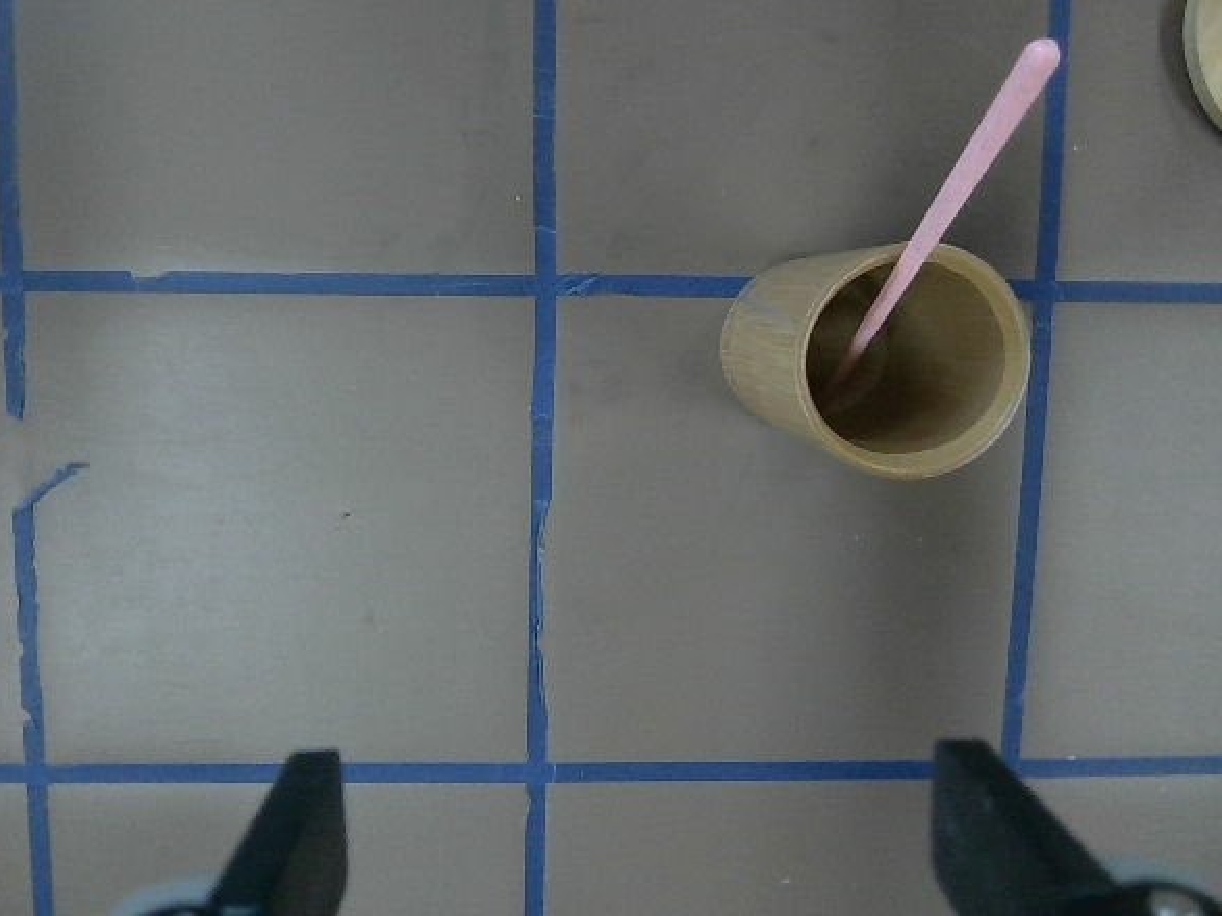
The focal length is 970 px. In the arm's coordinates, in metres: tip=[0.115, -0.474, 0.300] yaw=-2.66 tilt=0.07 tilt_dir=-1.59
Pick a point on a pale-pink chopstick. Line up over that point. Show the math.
Pale-pink chopstick: pixel (1039, 57)
Where the gripper would land: (567, 504)
Gap right in the image: about 0.113 m
Gap up in the image: about 0.141 m
Image right, in the arm's axes = (cos(yaw), sin(yaw)) = (cos(-2.66), sin(-2.66)) = (-0.886, -0.463)
Image up, in the arm's axes = (-sin(yaw), cos(yaw)) = (0.463, -0.886)
Move = gap right * image right + gap up * image up = 0.113 * (-0.886, -0.463) + 0.141 * (0.463, -0.886) = (-0.035, -0.177) m
Goal = tip + move = (0.115, -0.474) + (-0.035, -0.177) = (0.080, -0.651) m
Length of the move = sqrt((-0.035)^2 + (-0.177)^2) = 0.180 m
Already lined up (within 0.02 m)? 0.180 >= 0.02, so no
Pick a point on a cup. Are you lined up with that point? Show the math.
Cup: pixel (937, 384)
Where the gripper would land: (567, 504)
Gap right in the image: about 0.148 m
Gap up in the image: about 0.056 m
Image right, in the arm's axes = (cos(yaw), sin(yaw)) = (cos(-2.66), sin(-2.66)) = (-0.886, -0.463)
Image up, in the arm's axes = (-sin(yaw), cos(yaw)) = (0.463, -0.886)
Move = gap right * image right + gap up * image up = 0.148 * (-0.886, -0.463) + 0.056 * (0.463, -0.886) = (-0.105, -0.118) m
Goal = tip + move = (0.115, -0.474) + (-0.105, -0.118) = (0.010, -0.592) m
Length of the move = sqrt((-0.105)^2 + (-0.118)^2) = 0.158 m
Lined up (within 0.02 m)? 0.158 >= 0.02, so no
